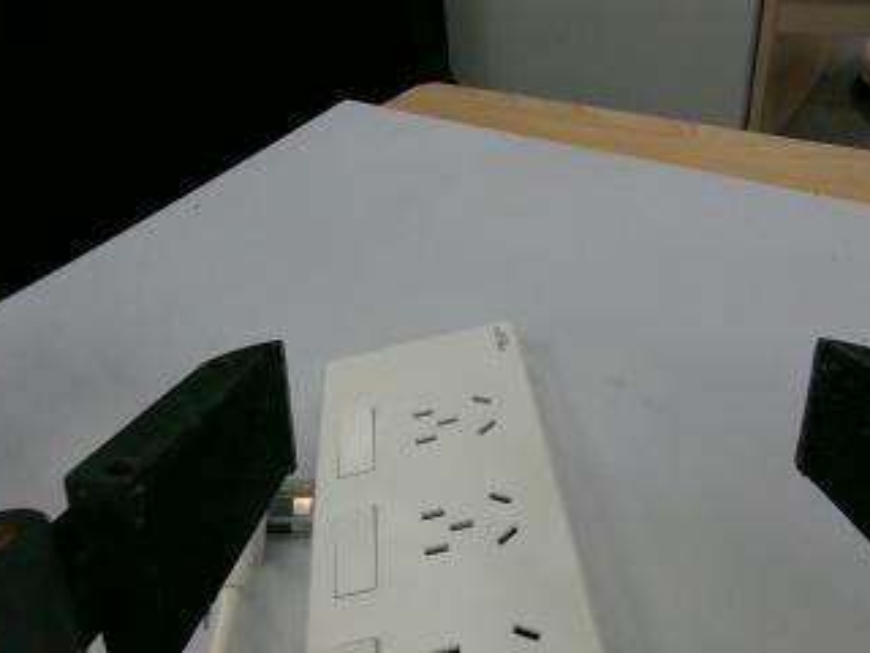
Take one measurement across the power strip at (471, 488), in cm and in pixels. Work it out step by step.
Physical size ≈ 8.5 cm
Opposite edges: (316, 488), (555, 488)
Size in the image = 555 − 316 = 239 px
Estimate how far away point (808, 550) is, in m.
0.192
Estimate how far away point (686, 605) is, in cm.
18.6
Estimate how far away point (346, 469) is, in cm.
21.4
